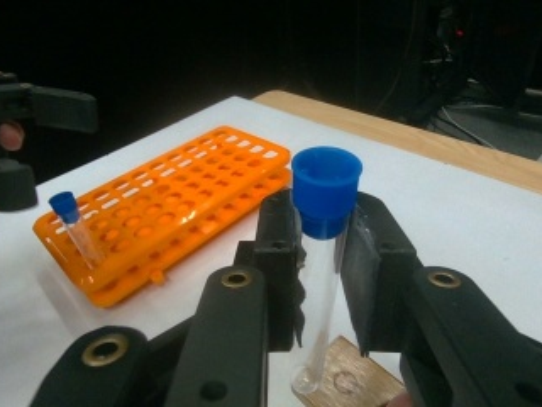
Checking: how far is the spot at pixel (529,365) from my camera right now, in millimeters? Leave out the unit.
46
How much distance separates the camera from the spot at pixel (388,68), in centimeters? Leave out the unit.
150.4
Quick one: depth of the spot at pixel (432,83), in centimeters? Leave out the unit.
174.9
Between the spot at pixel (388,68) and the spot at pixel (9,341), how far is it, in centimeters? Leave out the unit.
154.1
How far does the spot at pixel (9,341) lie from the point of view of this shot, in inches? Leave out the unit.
12.2
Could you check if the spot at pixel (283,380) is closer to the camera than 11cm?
no
